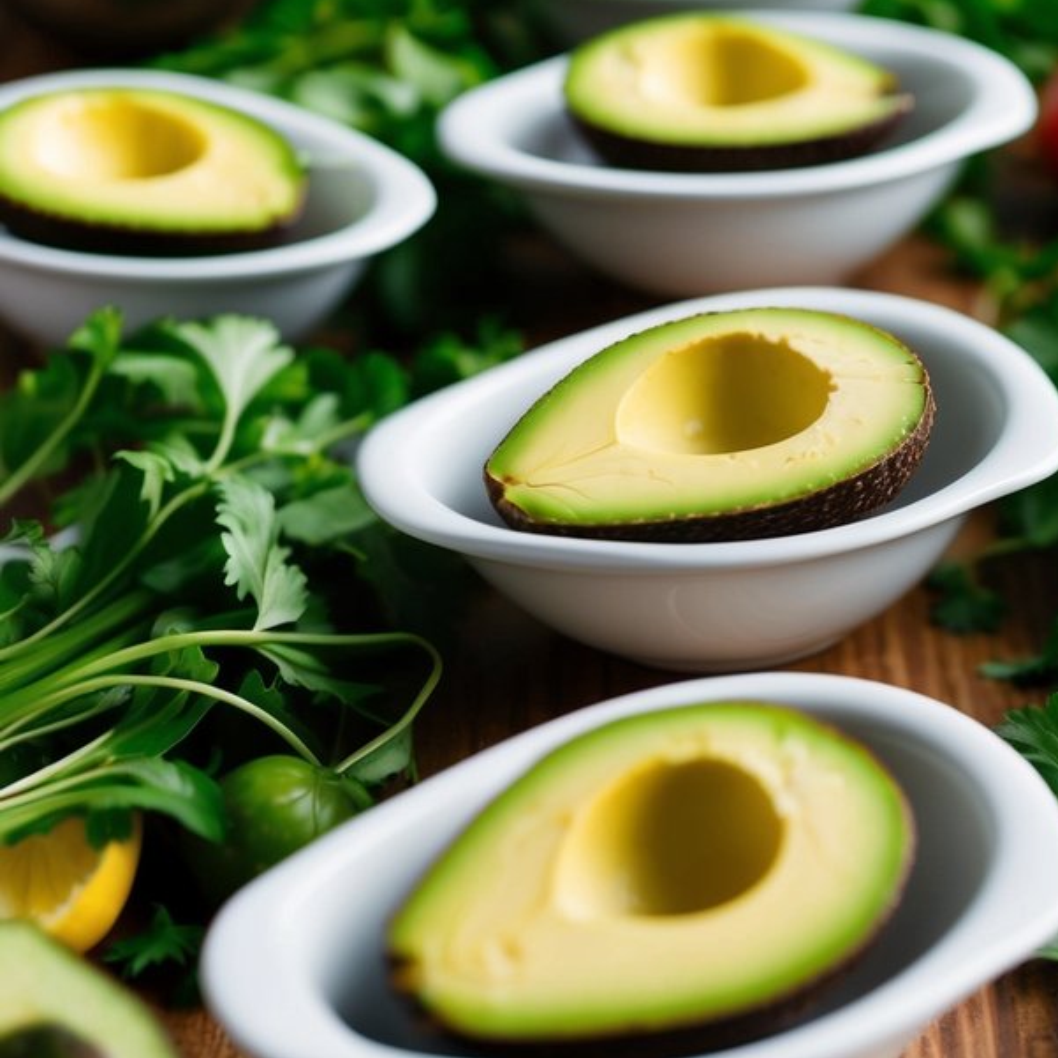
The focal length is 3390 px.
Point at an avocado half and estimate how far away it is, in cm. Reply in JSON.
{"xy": [657, 882], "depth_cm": 68.3}
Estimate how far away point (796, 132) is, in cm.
85.2
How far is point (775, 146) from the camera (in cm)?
84.8
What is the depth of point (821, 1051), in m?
0.638
